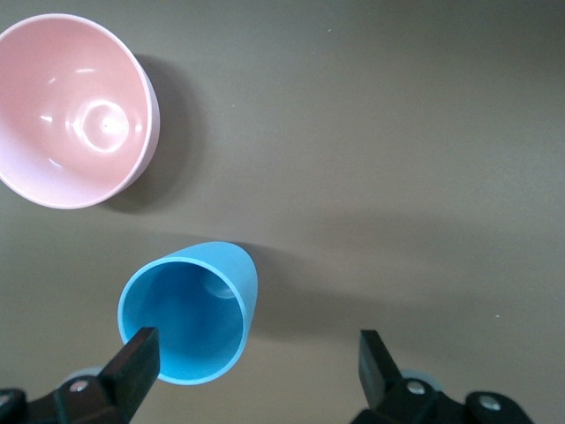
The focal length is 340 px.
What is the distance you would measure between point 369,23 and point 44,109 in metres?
0.274

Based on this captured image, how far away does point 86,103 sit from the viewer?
28.4cm

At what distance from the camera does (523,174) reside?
278 millimetres

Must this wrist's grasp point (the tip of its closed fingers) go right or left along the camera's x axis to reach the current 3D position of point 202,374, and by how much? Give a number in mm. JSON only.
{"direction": "left", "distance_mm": 40}

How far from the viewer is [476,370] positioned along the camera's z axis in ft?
0.986

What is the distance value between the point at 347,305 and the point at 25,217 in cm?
30.6

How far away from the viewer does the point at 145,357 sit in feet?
0.444

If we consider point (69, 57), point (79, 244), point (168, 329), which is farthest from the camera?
point (79, 244)

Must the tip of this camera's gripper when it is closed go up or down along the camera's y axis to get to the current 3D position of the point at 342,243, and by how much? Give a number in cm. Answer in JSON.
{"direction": "up", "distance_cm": 3.4}

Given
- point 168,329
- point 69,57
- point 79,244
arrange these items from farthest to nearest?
1. point 79,244
2. point 69,57
3. point 168,329

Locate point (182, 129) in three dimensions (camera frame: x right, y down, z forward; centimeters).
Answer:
(-8.8, -7.2, 29.3)

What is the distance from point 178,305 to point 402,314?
0.622 feet

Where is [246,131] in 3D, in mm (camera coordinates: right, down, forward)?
(-32, -70, 289)

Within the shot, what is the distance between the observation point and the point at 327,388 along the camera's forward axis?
0.312 metres

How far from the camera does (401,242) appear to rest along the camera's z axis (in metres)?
0.291

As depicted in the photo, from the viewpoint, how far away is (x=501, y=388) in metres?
0.301

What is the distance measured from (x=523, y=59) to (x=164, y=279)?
325mm

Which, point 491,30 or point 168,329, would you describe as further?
point 491,30

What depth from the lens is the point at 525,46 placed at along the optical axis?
26.6 centimetres

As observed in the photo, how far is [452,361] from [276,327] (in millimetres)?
159

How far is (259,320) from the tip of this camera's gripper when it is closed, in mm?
150

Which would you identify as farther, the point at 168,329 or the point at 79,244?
the point at 79,244

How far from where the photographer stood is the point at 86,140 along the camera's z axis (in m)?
0.288

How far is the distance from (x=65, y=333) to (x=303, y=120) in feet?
0.982

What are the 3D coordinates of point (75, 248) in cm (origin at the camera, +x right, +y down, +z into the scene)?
(-19.4, 3.3, 31.3)

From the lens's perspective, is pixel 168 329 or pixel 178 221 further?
pixel 178 221

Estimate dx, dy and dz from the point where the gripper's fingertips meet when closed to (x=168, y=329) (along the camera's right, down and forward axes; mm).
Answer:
(-73, 24, 80)
